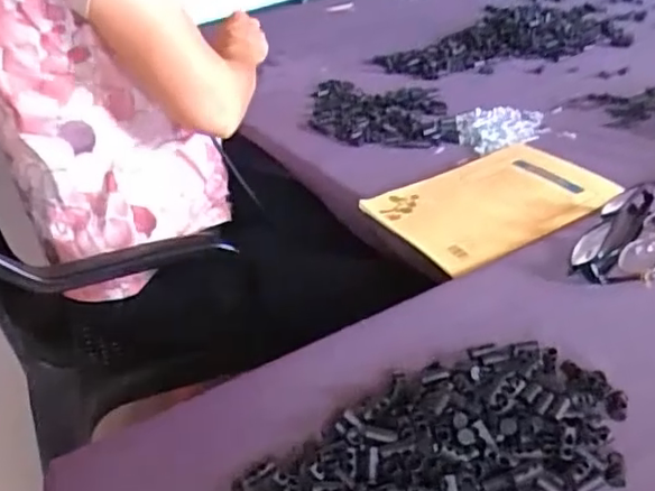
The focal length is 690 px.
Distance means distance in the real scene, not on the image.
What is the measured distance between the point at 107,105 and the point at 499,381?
1.690 ft

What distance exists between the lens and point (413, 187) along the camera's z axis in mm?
704

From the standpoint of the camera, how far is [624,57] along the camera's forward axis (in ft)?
3.413

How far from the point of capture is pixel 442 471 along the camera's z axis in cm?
38.3

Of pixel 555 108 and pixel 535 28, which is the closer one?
pixel 555 108

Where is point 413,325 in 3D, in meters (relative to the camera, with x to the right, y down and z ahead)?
(0.061, 0.058, 0.507)

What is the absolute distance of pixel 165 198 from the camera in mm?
780

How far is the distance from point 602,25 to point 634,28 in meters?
0.046

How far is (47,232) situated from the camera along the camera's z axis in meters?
0.764

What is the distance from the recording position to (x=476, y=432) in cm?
40.4

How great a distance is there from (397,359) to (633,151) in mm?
452

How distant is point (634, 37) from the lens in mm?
1095

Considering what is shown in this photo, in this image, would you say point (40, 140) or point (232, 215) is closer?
point (40, 140)

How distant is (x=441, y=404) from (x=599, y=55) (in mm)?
808

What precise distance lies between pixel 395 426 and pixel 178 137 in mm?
511

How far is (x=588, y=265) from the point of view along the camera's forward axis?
1.814ft

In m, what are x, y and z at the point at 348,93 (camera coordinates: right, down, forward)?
(0.027, -0.206, 0.941)

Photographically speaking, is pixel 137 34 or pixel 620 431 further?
pixel 137 34

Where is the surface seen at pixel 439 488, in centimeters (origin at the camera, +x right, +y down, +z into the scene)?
(5.8, 12.8, 37.5)

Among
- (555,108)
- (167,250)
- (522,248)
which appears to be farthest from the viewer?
(555,108)

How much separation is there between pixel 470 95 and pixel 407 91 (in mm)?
85

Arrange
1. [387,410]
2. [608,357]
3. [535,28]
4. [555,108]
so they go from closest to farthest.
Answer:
[387,410] < [608,357] < [555,108] < [535,28]

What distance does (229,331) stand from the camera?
2.802 ft
